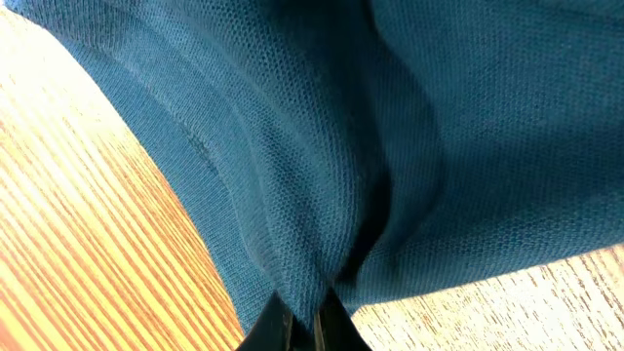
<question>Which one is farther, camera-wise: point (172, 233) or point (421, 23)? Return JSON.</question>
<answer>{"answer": "point (172, 233)"}</answer>
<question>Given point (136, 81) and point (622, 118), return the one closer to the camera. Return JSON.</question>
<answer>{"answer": "point (622, 118)"}</answer>
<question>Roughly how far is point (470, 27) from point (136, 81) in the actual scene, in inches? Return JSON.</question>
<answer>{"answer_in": 4.2}</answer>
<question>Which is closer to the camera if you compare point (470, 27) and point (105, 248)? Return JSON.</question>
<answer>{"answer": "point (470, 27)"}</answer>
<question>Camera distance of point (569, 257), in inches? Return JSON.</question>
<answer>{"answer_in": 3.6}</answer>
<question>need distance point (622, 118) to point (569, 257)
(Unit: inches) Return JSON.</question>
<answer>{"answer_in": 1.6}</answer>
